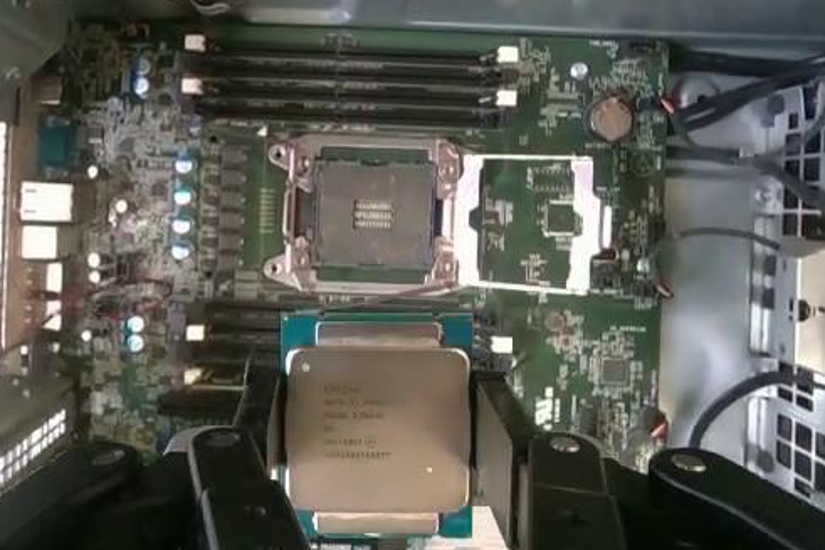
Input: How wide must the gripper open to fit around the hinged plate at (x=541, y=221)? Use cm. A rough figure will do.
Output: 7 centimetres.
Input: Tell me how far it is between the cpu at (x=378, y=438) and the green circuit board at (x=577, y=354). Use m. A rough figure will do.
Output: 0.21 metres.
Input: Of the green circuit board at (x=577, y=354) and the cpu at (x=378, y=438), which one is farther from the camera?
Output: The green circuit board.
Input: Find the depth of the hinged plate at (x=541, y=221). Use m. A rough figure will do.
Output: 0.32 metres.
